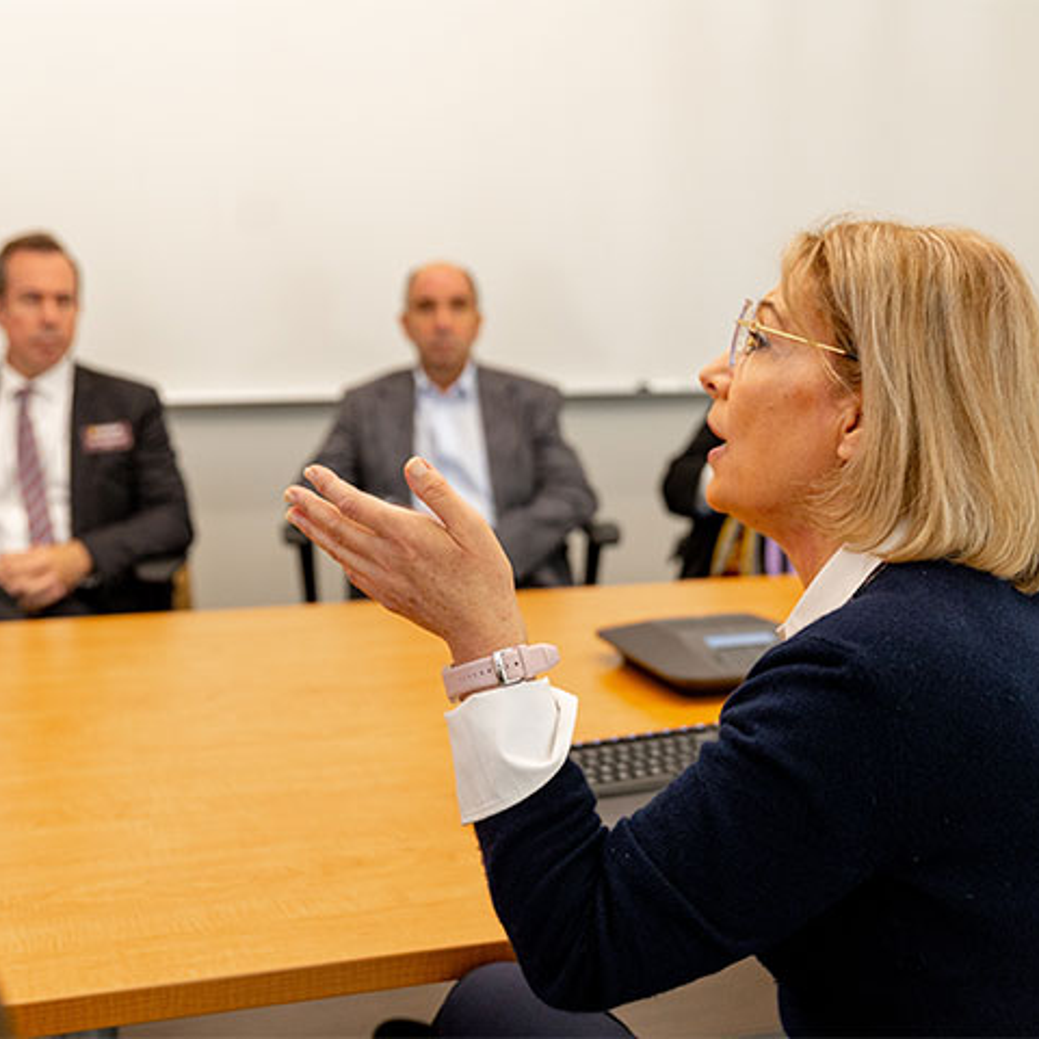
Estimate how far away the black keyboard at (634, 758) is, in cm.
160.0
